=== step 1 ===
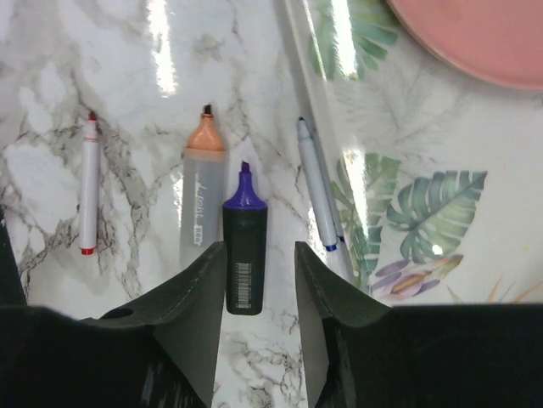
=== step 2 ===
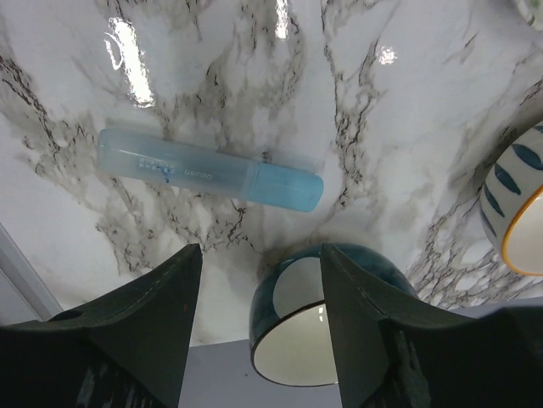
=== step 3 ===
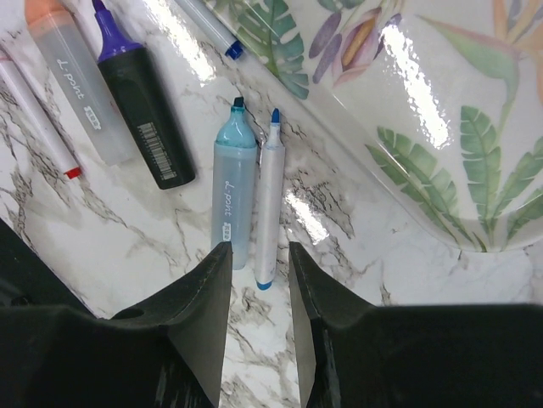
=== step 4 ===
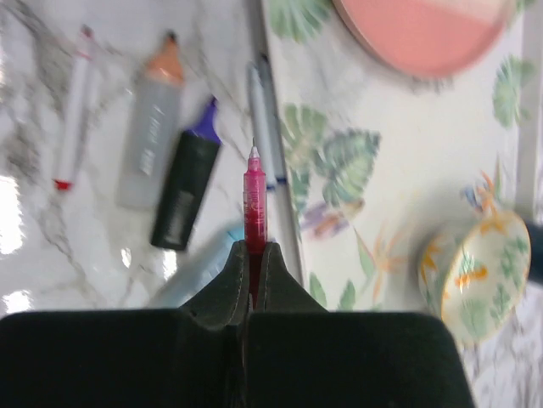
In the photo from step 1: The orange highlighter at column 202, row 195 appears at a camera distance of 196 mm.
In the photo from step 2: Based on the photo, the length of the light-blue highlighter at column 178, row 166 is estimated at 117 mm.
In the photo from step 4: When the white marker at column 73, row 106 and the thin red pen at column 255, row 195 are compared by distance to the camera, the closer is the thin red pen.
